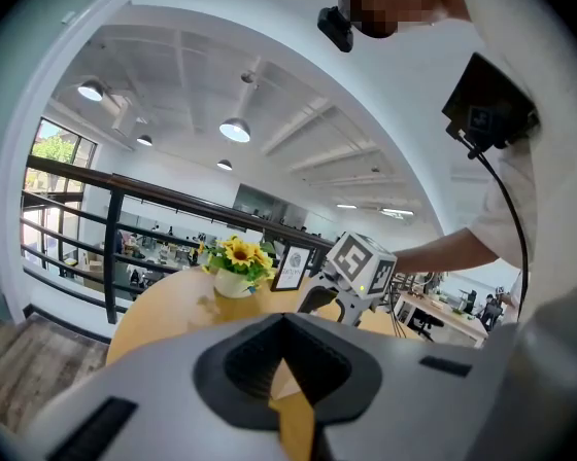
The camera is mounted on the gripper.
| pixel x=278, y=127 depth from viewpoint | 3821 millimeters. |
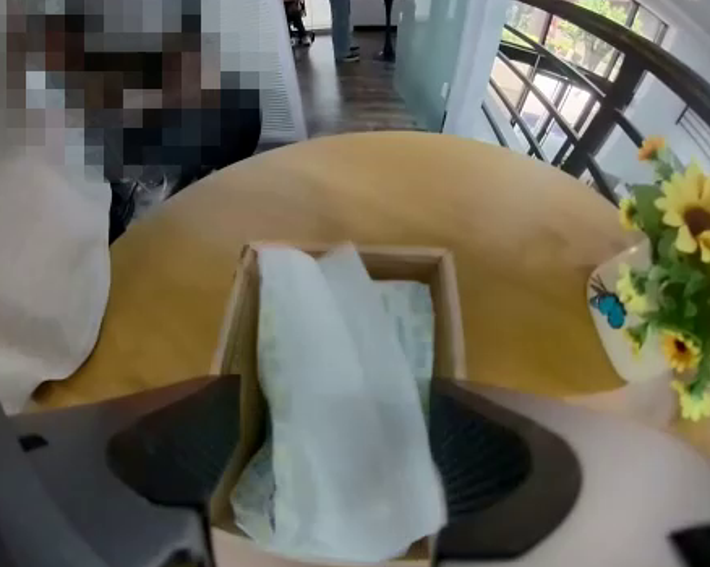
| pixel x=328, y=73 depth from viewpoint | 1817 millimeters. |
